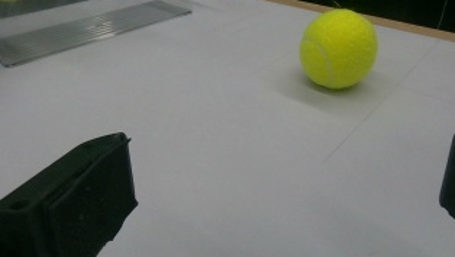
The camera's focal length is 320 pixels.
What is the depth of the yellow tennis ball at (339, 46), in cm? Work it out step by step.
Real span ≈ 6.3 cm
Edge pixels: (339, 9), (339, 87)
Span in the image = 87 − 9 = 78 px
Distance from the camera = focal length × real span ÷ span in the image = 320 × 6.3 ÷ 78 = 25.8 cm
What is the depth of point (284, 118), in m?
0.249
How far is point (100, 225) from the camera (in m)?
0.071
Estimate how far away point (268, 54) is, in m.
0.347
